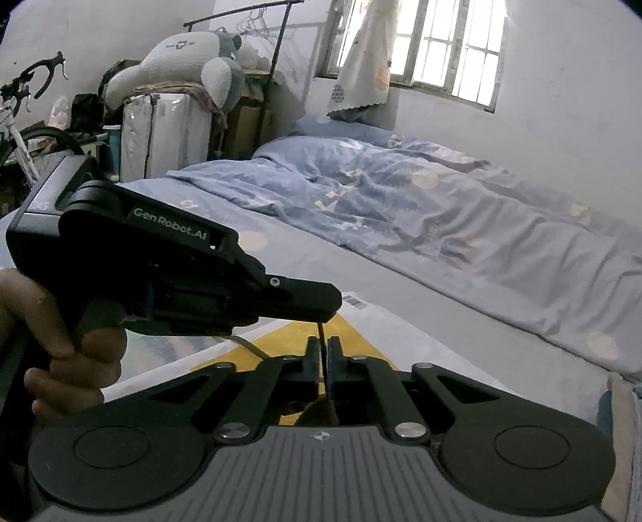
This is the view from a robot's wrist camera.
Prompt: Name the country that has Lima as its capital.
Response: Peru

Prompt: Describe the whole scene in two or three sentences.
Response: The view is of a bedroom with white walls, where a bed with rumpled, pale blue patterned bedding sits below a bright barred window. At the back left are a bicycle with drop handlebars, a big grey and white stuffed toy and a rack with hangers. Black gripper parts fill the foreground, with a hand holding a device at the left and something yellow and white lying on the bed behind them.

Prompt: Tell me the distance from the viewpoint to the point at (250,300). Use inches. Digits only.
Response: 6

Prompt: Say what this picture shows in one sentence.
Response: A hand holds a black gripper device in front of a bed with pale blue patterned bedding, in a white-walled bedroom with a window.

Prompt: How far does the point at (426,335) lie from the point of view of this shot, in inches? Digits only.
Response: 15

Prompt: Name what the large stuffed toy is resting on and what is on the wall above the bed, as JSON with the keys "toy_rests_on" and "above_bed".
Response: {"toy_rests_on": "a white box-like case with folded cloth on top", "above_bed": "a window with bars"}

